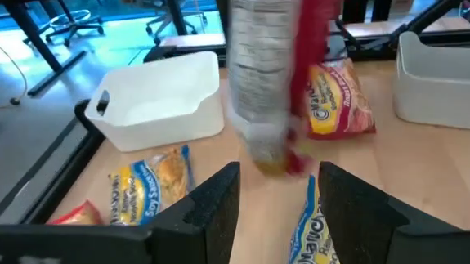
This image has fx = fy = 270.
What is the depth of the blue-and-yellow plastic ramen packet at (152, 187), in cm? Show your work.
Physical size: about 10.2 cm
Edges: (111, 203), (191, 173)
Apparent size = sqrt((191 - 111)^2 + (203 - 173)^2) = 85 px
Distance from the camera = focal length * physical size / apparent size = 270 * 10.2 / 85 = 32.4 cm
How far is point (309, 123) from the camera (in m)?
0.35
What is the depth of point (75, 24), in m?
3.13
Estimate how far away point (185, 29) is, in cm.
219.1
